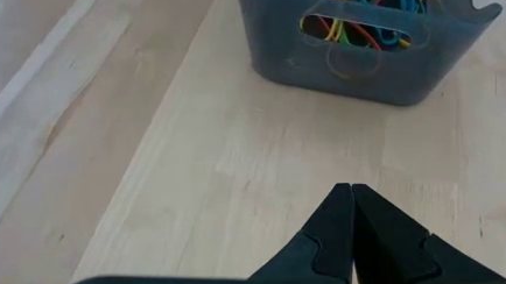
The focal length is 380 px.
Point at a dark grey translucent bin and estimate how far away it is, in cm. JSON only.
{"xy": [299, 61], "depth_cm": 22.1}
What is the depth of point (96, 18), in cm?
26.3
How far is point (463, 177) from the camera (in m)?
0.226
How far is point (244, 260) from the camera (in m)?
0.190
